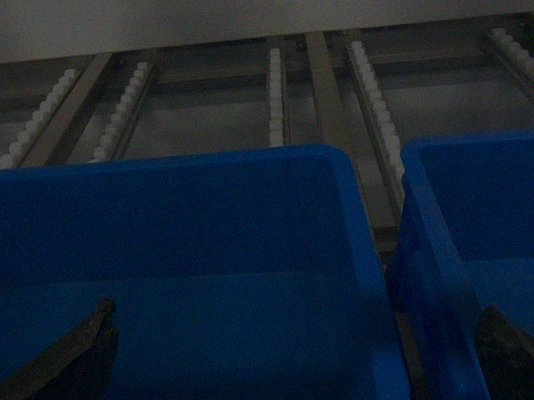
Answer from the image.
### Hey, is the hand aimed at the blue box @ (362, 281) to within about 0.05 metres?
Nope

